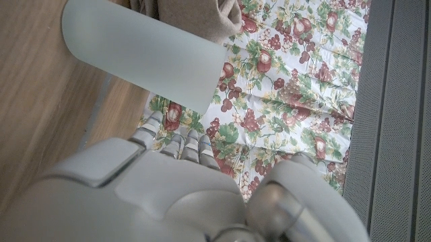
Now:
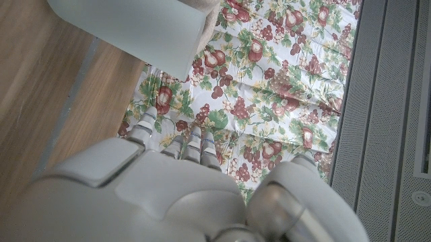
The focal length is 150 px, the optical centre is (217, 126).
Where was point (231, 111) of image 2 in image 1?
[241, 123]
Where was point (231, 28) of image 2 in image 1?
[238, 40]
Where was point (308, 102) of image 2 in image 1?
[319, 111]
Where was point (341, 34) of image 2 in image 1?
[351, 39]
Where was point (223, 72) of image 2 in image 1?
[232, 85]
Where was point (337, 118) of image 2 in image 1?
[350, 126]
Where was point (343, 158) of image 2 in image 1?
[355, 166]
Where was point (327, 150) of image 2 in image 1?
[341, 160]
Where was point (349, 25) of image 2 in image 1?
[358, 29]
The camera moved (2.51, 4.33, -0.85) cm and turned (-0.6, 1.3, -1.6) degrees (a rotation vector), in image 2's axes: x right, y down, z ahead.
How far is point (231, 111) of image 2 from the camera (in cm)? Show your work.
In image 1: (241, 123)
Lens distortion: small
Without the rotation = (241, 123) rotated by (0.6, -1.3, 1.6) degrees = (238, 122)
Parallax in y = 122 − 111 = 11 px
Pixels from centre = 122 − 126 = -4 px
Depth = (focal length × move down − pixels from centre × move ahead) ÷ parallax = (150 × 4.33 − (-4) × (-0.85)) ÷ 11 = (649.5 − 3.4) ÷ 11 = 646.1 ÷ 11 = 58.7 cm
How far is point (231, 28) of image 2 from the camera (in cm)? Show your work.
In image 1: (238, 40)
Lens distortion: small, but non-square pixels can throw off triangulation
Depth ≈ 58.9 cm
